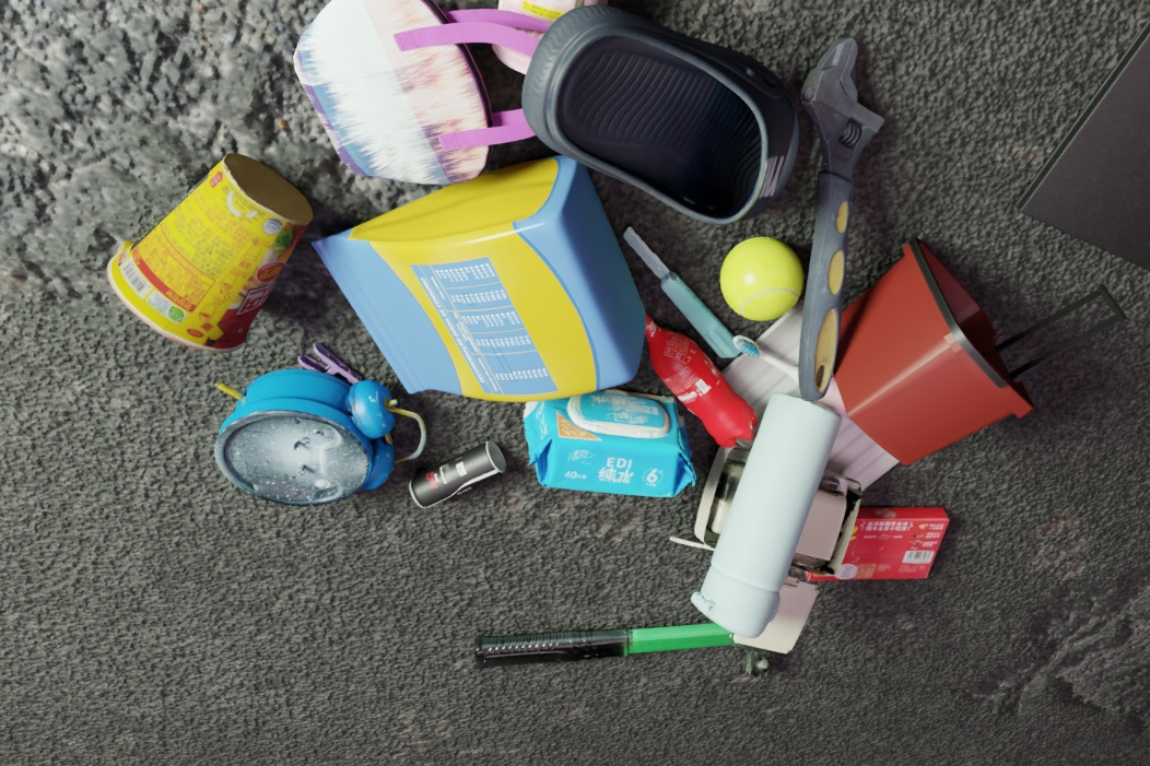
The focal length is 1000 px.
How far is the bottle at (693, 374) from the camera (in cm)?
84.2
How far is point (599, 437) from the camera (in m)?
0.81
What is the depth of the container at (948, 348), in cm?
79.0
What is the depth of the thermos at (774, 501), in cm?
86.0
